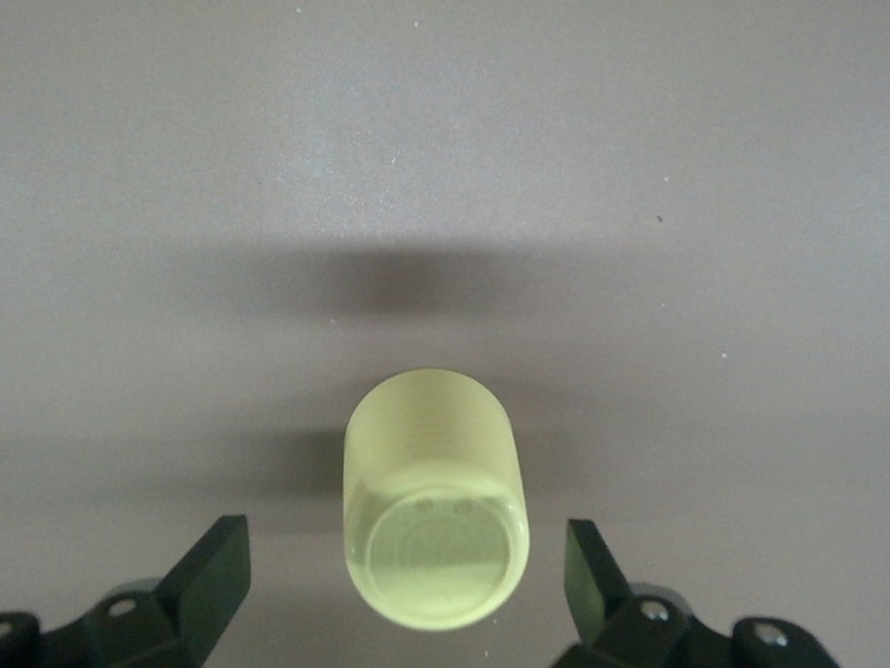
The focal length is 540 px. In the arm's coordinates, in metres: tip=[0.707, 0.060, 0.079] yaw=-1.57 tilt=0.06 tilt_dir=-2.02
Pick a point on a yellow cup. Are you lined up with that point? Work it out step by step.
Yellow cup: at (434, 500)
Where the gripper would land: (413, 532)
Error right in the picture ≈ 0.007 m
Error up in the picture ≈ 0.013 m
Picture right, in the arm's axes = (cos(yaw), sin(yaw)) = (cos(-1.57), sin(-1.57)) = (0.001, -1.000)
Picture up, in the arm's axes = (-sin(yaw), cos(yaw)) = (1.000, 0.001)
Move = error right · picture right + error up · picture up = 0.007 · (0.001, -1.000) + 0.013 · (1.000, 0.001) = (0.013, -0.007) m
New position = tip + move = (0.707, 0.060) + (0.013, -0.007) = (0.720, 0.053) m
Distance to move = √(0.013² + (-0.007)²) = 0.015 m
Lined up (within 0.02 m)? 0.015 < 0.02, so yes
